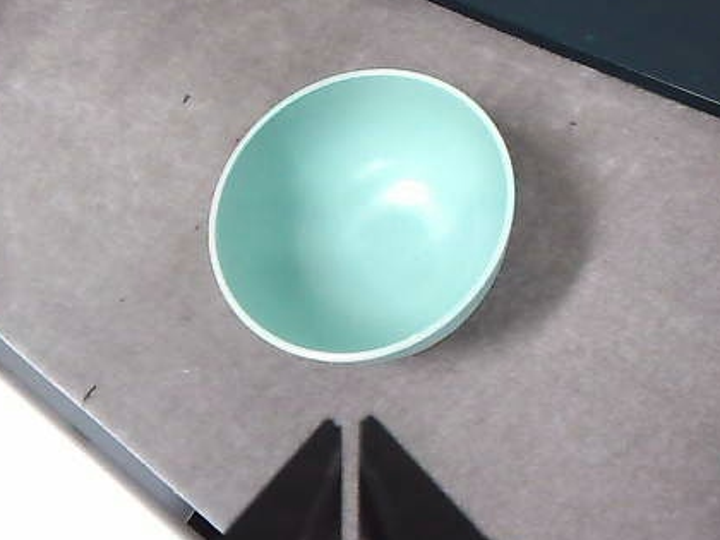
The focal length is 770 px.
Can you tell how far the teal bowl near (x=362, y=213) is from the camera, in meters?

0.343 m

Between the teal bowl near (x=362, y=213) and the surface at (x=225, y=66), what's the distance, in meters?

0.126 m

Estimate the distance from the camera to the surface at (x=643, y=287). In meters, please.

0.305 m

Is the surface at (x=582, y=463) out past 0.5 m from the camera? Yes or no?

No

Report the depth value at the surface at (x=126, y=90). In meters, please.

0.419 m

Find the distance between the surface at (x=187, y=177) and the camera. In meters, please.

0.387 m

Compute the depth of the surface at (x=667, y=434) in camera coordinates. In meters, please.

0.284 m

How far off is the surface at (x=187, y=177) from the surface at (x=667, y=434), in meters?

0.247 m

